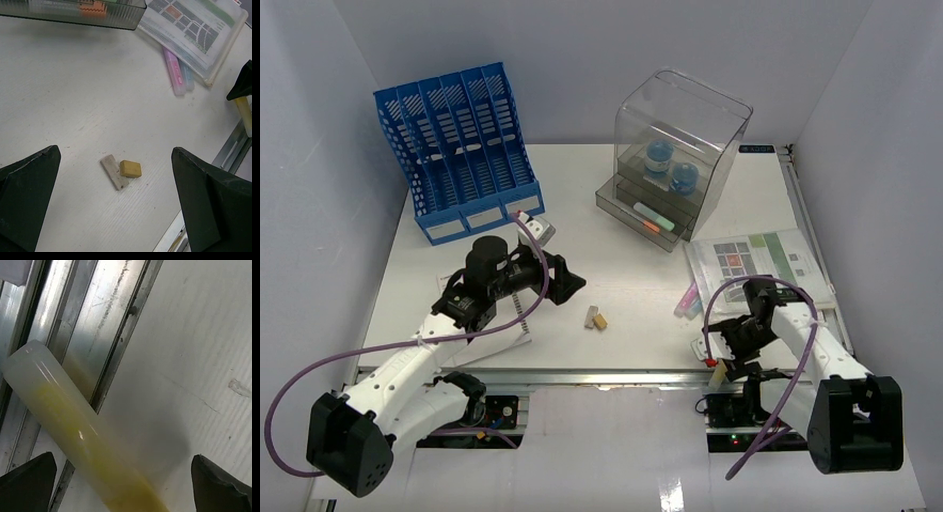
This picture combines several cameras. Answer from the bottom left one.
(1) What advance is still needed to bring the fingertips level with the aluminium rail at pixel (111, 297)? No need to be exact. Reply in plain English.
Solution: Measured along the approach axis, the fingertips are short of the aluminium rail at pixel (111, 297) by 0.04 m.
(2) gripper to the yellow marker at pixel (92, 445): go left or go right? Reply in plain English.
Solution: Compared with the jaws, the yellow marker at pixel (92, 445) is off to the left.
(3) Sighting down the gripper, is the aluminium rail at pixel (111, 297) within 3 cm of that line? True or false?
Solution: false
